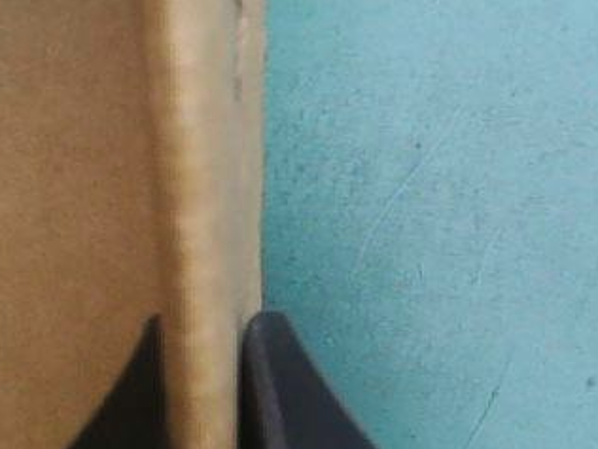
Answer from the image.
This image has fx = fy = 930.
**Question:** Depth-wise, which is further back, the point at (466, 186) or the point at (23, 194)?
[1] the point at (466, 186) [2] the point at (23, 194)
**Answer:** 1

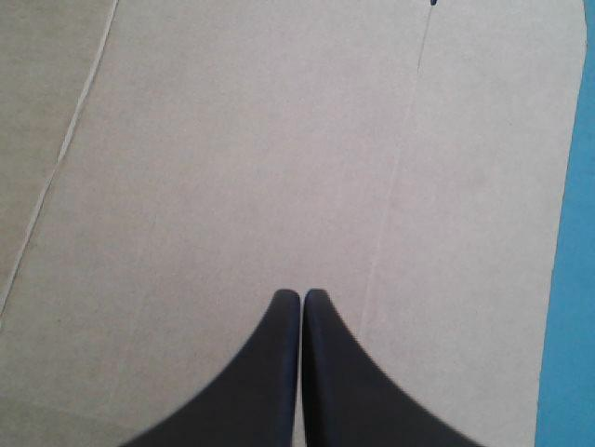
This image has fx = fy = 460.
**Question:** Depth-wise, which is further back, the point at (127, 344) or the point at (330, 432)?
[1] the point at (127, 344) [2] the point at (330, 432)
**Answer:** 1

